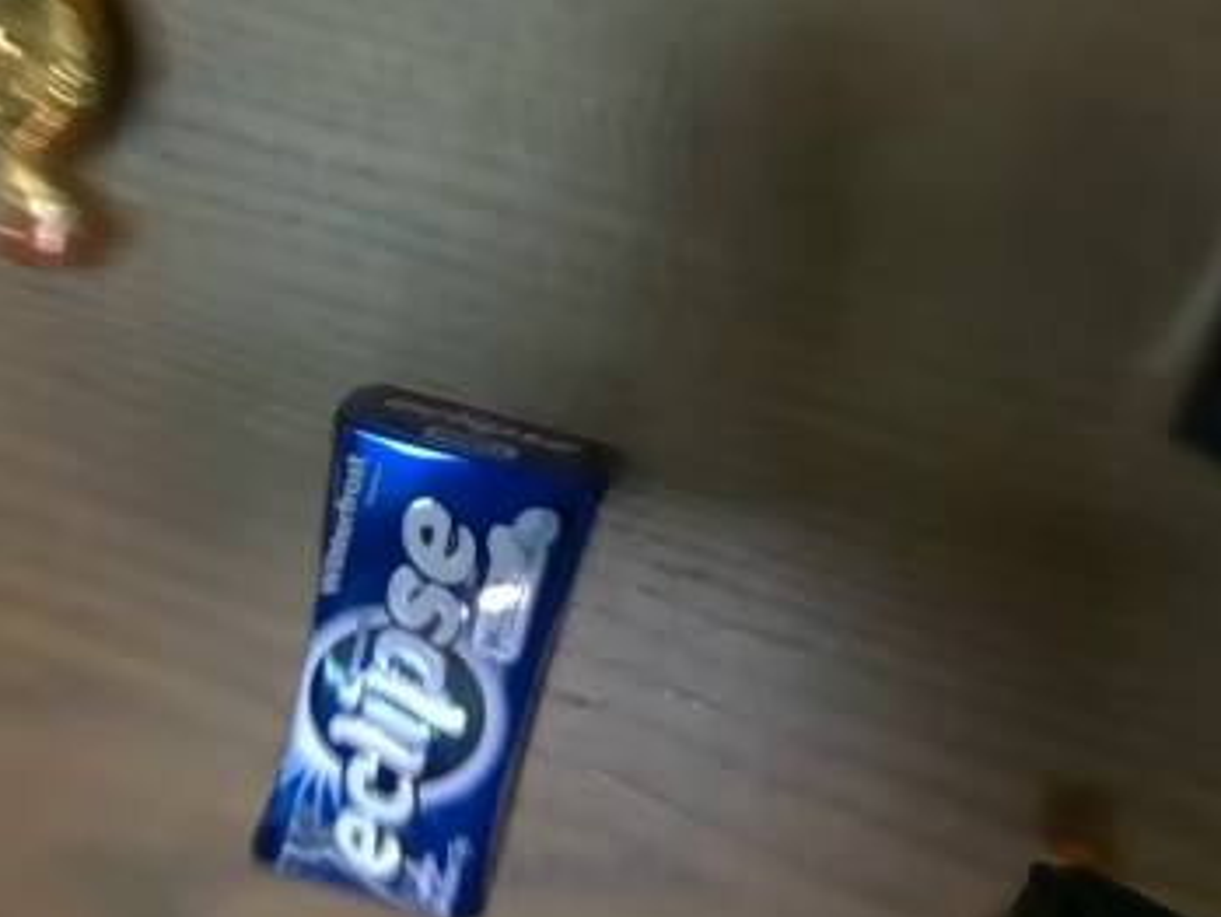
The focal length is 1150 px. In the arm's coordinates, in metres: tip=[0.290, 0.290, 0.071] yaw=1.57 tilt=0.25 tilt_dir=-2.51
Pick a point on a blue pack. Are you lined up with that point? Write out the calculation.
Blue pack: at (432, 705)
Going straight down, the gripper lands at: (572, 589)
Offset right in the image ≈ -0.020 m
Offset up in the image ≈ -0.019 m
Image right, in the arm's axes = (cos(yaw), sin(yaw)) = (cos(1.57), sin(1.57)) = (0.001, 1.000)
Image up, in the arm's axes = (-sin(yaw), cos(yaw)) = (-1.000, 0.001)
Move = offset right × image right + offset up × image up = -0.020 × (0.001, 1.000) + (-0.019) × (-1.000, 0.001) = (0.019, -0.020) m
Target = tip + move = (0.290, 0.290) + (0.019, -0.020) = (0.309, 0.270) m
Distance to move = √(0.019² + (-0.020)²) = 0.028 m
Lined up (within 0.02 m)? 0.028 ≥ 0.02, so no
